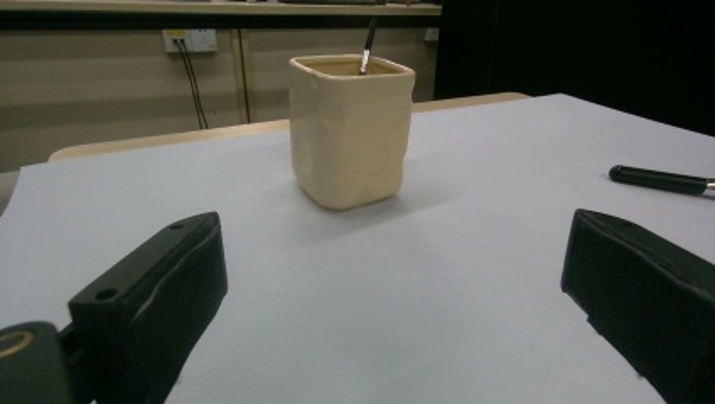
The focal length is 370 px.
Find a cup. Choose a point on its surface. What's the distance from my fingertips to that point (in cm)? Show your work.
Where the fingertips would meet: at (389, 226), depth: about 11.4 cm
Cup: at (353, 128), depth: about 26.2 cm
Ahead = object depth - fingertip depth = 26.2 - 11.4 = 14.8 cm
Right of the fingertips: about -1.3 cm
Down from the fingertips: about -6.0 cm
Distance = sqrt(ahead^2 + right^2 + down^2) = sqrt(14.8^2 + (-1.3)^2 + (-6.0)^2) = 16.0 cm
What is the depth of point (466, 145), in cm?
44.8
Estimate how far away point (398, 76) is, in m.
0.26
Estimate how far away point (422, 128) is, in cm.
49.1
